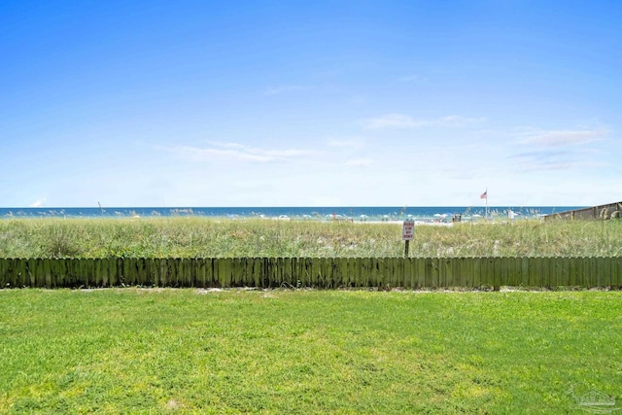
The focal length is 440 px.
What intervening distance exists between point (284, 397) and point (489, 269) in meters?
8.33

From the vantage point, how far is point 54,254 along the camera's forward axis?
14906 millimetres

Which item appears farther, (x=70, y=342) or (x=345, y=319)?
(x=345, y=319)

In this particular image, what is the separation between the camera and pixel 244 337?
6.87m

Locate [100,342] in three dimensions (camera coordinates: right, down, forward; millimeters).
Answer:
(-3193, 2050, 6680)

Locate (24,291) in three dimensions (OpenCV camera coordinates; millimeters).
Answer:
(-7285, 2127, 11203)

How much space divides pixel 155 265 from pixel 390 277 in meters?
6.18

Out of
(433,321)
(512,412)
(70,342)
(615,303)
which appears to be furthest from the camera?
(615,303)

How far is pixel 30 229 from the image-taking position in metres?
16.7

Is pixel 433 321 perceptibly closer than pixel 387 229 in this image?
Yes

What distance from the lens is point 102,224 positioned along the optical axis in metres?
18.0

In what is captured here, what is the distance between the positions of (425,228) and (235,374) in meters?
13.8

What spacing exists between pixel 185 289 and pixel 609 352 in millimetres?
9168

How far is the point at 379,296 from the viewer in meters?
10.3

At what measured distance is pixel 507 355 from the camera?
611cm

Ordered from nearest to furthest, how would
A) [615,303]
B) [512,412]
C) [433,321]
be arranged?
[512,412]
[433,321]
[615,303]

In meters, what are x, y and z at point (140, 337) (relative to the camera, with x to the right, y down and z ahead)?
(-2.67, 2.04, 6.88)

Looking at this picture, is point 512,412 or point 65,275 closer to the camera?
point 512,412

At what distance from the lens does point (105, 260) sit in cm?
1171

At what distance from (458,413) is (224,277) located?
8018 millimetres

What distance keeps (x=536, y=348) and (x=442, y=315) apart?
2117 mm

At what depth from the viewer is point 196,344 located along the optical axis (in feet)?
21.5

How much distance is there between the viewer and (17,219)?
20031 millimetres
